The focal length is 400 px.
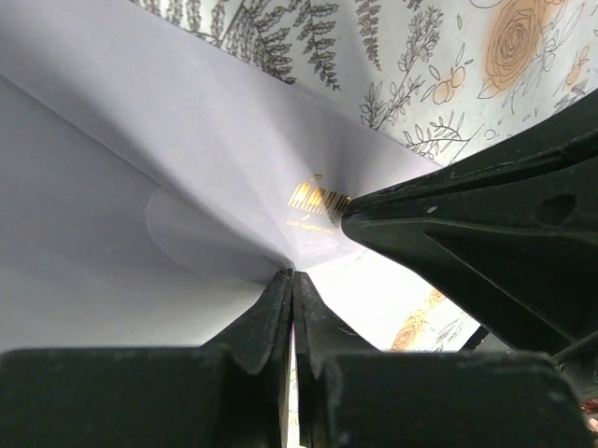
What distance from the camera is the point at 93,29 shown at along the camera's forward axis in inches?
3.21

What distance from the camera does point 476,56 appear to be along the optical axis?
0.532 ft

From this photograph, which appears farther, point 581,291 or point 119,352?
point 581,291

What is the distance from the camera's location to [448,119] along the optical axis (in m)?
0.171

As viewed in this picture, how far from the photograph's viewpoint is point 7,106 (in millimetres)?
79

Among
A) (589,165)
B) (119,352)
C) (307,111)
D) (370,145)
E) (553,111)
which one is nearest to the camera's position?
(119,352)

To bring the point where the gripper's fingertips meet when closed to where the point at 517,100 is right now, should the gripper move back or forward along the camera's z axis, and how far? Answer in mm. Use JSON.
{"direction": "forward", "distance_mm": 49}

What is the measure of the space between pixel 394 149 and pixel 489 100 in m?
0.062

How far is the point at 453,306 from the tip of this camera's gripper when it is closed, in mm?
173

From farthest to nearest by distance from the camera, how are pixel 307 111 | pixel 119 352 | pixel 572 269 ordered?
pixel 307 111, pixel 572 269, pixel 119 352

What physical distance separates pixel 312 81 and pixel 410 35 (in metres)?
0.042

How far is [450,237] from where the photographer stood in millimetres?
118

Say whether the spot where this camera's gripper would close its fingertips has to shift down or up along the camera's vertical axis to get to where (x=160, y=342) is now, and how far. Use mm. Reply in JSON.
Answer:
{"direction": "down", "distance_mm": 18}

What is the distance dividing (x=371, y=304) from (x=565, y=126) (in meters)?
0.131

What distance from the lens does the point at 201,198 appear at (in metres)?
0.114

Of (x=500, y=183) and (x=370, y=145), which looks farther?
(x=370, y=145)

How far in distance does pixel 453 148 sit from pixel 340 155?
0.072 m

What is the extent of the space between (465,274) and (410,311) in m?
0.112

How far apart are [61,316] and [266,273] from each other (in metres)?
0.066

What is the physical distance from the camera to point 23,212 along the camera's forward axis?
89mm

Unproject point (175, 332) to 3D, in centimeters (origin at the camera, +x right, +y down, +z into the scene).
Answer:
(-4.1, 3.6, 13.2)

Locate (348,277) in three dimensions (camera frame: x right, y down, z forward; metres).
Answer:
(0.022, 0.024, 0.179)

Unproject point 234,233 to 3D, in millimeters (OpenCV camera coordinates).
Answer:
(-20, 3, 128)

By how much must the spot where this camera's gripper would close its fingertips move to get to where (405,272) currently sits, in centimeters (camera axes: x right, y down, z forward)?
(5.8, 0.5, 6.2)

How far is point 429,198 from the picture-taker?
0.116 meters

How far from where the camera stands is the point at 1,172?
0.273 ft

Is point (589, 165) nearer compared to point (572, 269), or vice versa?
point (589, 165)
